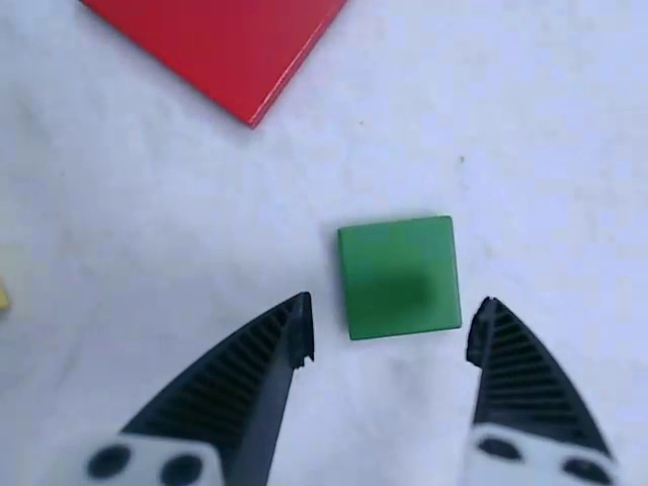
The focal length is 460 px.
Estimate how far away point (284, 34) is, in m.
0.134
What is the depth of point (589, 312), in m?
0.148
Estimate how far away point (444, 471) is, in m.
0.156
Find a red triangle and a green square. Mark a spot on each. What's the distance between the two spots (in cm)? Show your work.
Red triangle: at (218, 42), depth ≈ 13.5 cm
Green square: at (397, 276), depth ≈ 13.9 cm
Difference across the image ≈ 8.8 cm
Depth difference = 13.9 - 13.5 = 0.4 cm
Total distance = sqrt(difference across the image^2 + depth difference^2) = sqrt(8.8^2 + 0.4^2) = 8.8 cm
